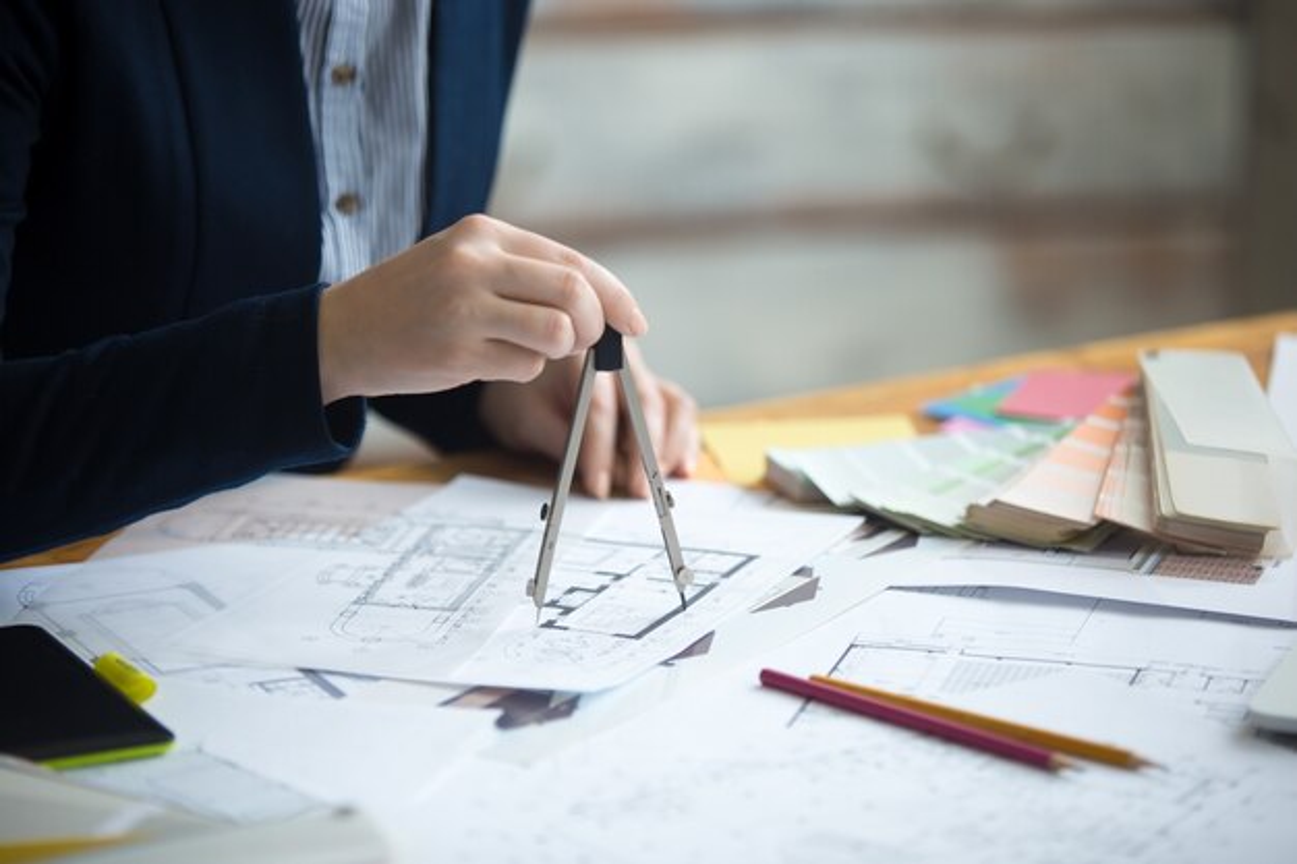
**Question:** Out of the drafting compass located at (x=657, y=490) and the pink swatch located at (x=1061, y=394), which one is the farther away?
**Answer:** The pink swatch

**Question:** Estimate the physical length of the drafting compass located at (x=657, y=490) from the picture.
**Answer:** 15 cm

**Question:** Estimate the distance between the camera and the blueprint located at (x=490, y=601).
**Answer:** 116 cm

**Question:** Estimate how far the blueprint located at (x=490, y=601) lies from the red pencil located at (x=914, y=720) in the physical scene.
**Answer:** 24 cm

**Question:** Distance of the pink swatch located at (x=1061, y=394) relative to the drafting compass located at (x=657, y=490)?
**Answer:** 42 cm

